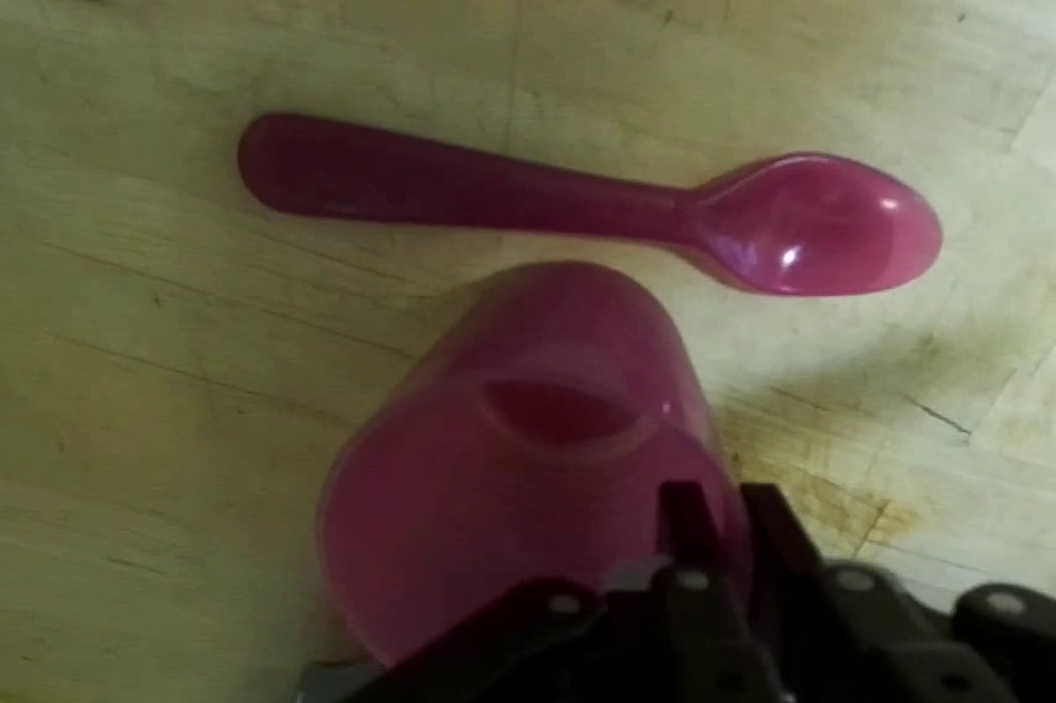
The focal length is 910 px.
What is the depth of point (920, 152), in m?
0.21
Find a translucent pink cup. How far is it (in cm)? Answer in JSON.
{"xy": [521, 493], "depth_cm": 22.6}
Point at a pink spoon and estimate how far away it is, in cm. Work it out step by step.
Position in the image: (495, 186)
Endpoints: (243, 182), (942, 236)
Size in the image = √((942 - 243)² + (236 - 182)²) = 701 px
True size ≈ 16.3 cm
Distance = focal length × true size / size in the image = 910 × 16.3 / 701 = 21.2 cm
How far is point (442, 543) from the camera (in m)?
0.20
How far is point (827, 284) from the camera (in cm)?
21.9
